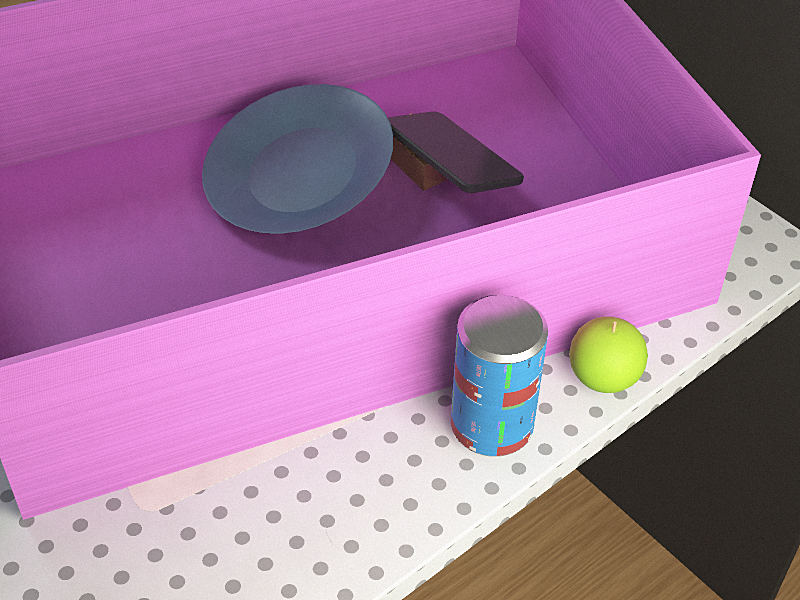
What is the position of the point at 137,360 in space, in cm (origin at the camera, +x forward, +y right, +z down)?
(88.1, -18.0, 4.2)

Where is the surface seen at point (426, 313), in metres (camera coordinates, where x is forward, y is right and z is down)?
(0.967, 0.020, 0.010)

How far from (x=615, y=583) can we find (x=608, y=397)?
97.8cm

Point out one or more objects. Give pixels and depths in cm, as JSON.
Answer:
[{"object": "can", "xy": [497, 374], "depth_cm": 92.1}, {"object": "phone", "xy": [454, 152], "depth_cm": 116.7}]

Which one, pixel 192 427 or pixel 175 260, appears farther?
pixel 175 260

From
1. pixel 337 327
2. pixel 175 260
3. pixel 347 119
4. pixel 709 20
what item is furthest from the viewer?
pixel 709 20

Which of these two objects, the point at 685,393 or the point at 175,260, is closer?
the point at 175,260

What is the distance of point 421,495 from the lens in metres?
0.975

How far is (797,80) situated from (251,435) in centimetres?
70.9

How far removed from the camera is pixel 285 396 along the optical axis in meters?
0.973

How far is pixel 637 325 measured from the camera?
1090mm

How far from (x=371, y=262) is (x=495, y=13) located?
50.1 centimetres

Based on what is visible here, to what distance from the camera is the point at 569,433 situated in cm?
101.7

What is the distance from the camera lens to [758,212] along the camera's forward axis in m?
1.191

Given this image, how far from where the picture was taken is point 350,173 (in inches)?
46.30

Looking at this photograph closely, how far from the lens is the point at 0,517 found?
95.7 centimetres

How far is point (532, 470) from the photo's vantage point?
99.2cm

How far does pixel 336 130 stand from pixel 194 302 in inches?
8.98
